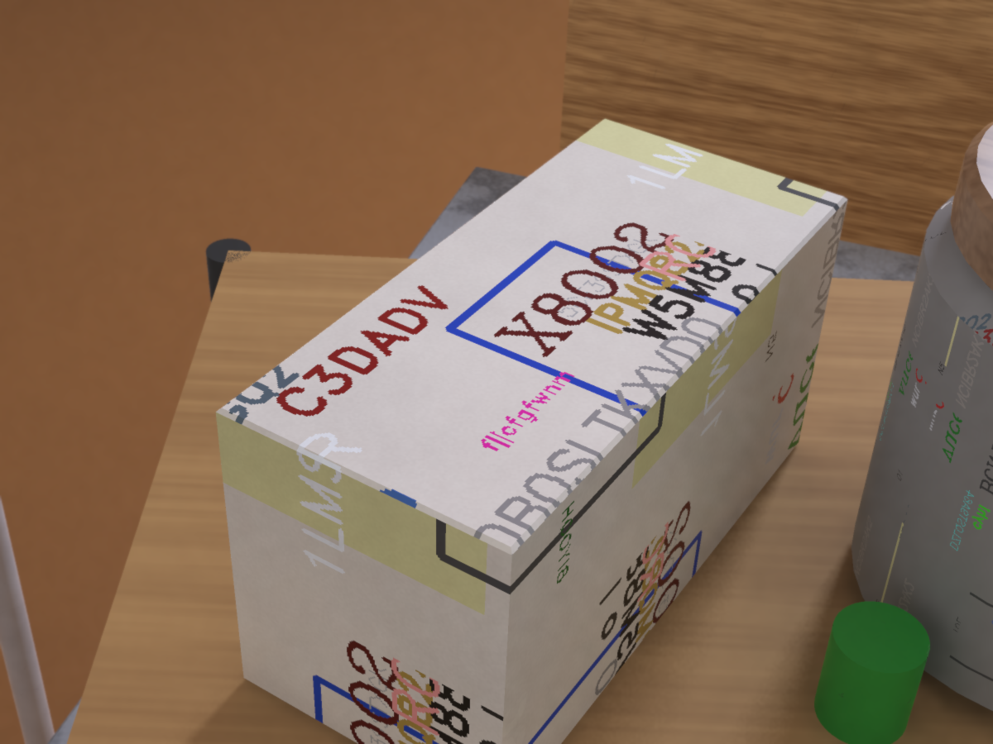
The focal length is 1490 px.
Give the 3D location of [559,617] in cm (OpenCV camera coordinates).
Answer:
(1.1, 4.4, 27.0)

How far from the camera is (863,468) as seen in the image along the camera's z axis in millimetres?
370

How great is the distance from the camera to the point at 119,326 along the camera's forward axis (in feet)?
6.643

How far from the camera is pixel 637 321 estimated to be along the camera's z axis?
29.1cm

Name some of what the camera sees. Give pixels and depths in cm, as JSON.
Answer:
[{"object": "cylinder", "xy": [870, 673], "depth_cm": 28.8}]

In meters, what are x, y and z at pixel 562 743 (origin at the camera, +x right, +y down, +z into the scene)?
(0.013, 0.075, 0.299)

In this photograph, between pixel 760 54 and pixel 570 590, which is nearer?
pixel 570 590

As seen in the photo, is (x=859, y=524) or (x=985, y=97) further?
(x=985, y=97)

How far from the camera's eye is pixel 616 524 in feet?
0.911

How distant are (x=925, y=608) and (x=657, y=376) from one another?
0.258ft

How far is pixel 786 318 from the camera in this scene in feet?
1.067

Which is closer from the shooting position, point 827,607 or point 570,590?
point 570,590

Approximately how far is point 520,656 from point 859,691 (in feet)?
0.247

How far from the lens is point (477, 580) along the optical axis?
24.8cm

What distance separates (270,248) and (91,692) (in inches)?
75.58

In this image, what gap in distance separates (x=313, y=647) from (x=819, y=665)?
0.357 feet

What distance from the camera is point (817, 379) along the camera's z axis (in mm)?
398

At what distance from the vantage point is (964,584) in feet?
0.956
